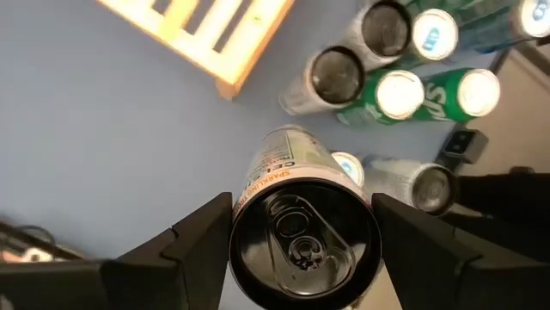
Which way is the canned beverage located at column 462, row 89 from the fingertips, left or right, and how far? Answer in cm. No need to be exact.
Right by 21 cm.
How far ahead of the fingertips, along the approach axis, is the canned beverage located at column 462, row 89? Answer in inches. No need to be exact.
9 in.
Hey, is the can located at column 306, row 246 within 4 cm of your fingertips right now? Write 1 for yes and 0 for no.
1
